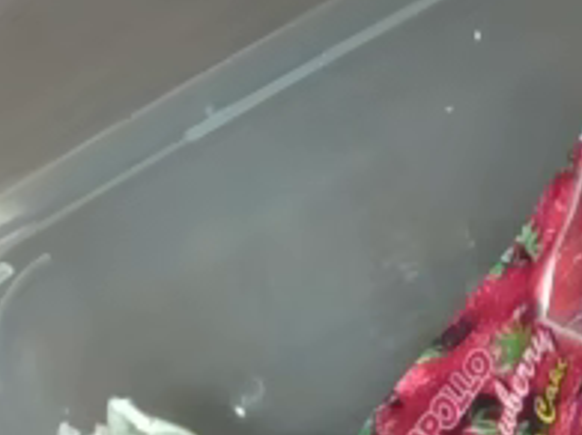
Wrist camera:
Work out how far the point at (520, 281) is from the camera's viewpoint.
24.2 cm.
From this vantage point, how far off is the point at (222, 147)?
29.2 cm.
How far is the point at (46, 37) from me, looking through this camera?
24.3 cm.
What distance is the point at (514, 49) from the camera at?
27.7 cm.
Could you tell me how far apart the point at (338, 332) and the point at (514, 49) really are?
9.6 cm.
